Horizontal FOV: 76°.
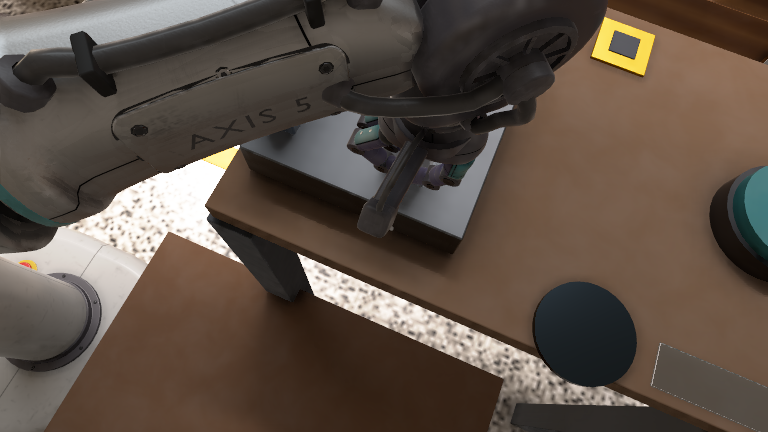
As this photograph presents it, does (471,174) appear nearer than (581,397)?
Yes

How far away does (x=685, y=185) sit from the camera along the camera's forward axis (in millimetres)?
491

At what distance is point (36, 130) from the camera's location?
0.399 feet

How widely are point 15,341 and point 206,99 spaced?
2.870 feet

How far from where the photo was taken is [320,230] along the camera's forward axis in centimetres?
45.6

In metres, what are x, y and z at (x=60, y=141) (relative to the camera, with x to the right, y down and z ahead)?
(-0.082, -0.019, 0.125)

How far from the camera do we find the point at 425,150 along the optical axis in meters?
0.234

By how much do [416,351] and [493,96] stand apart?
2.236 feet

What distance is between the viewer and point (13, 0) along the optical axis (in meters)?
1.524

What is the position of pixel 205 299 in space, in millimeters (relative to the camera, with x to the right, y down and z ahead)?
(-287, 134, 794)

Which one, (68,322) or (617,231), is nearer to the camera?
(617,231)

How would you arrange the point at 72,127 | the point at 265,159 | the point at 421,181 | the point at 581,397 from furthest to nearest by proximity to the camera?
the point at 581,397
the point at 265,159
the point at 421,181
the point at 72,127

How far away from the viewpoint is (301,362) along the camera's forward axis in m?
0.768

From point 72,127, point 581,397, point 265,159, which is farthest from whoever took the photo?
point 581,397

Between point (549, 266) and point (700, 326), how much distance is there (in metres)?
0.142

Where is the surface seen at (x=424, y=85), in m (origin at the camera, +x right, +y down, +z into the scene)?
(0.012, -0.039, 0.149)

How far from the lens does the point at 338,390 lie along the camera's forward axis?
2.481 ft

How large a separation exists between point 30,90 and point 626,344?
450 millimetres

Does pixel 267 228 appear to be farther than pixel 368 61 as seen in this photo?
Yes

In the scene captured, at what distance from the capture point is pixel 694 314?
1.463 feet

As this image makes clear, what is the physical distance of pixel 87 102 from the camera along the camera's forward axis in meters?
0.123

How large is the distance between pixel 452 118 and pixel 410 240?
0.275 m

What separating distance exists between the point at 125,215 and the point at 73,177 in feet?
4.298
